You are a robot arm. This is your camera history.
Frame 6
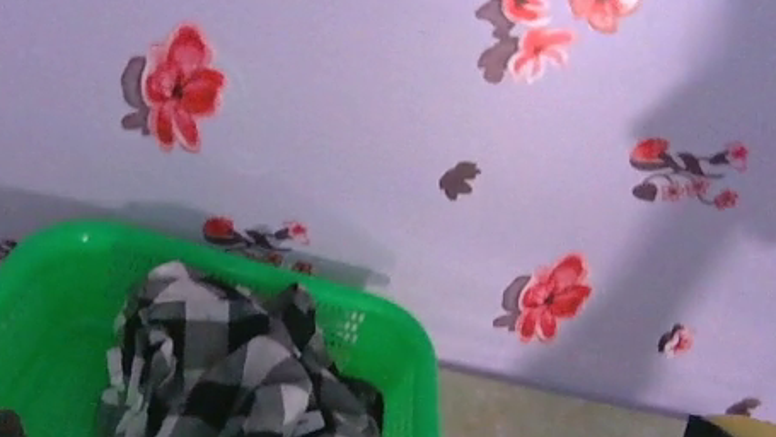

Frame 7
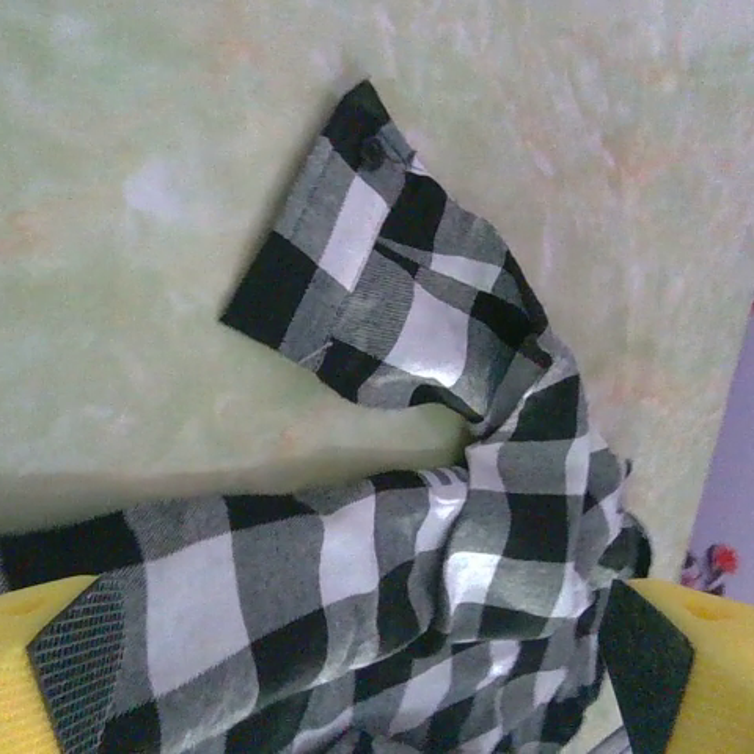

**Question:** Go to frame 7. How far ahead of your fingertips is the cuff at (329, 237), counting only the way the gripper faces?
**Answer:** 15.9 cm in the pointing direction.

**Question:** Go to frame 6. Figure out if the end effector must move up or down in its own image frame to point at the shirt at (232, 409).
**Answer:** I'd say down.

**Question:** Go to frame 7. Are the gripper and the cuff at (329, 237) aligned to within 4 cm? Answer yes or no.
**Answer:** Yes.

